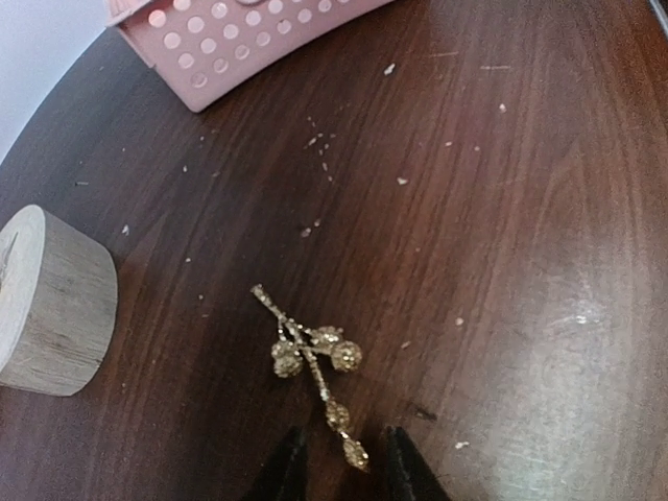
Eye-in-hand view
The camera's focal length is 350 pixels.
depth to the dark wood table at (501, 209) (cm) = 12.5
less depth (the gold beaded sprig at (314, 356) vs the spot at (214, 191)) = gold beaded sprig at (314, 356)
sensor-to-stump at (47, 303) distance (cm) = 11.2
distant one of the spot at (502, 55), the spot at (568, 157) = spot at (502, 55)
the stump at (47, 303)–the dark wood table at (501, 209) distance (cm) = 19.0
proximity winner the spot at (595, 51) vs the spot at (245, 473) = spot at (245, 473)
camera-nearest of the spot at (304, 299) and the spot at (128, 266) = spot at (304, 299)
